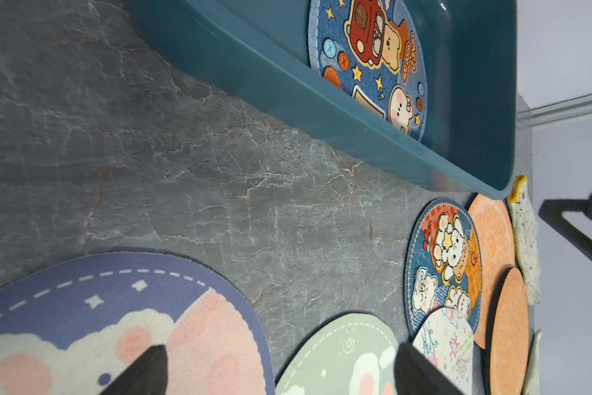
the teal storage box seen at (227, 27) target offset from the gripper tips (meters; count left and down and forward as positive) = [0.016, -0.100, 0.050]
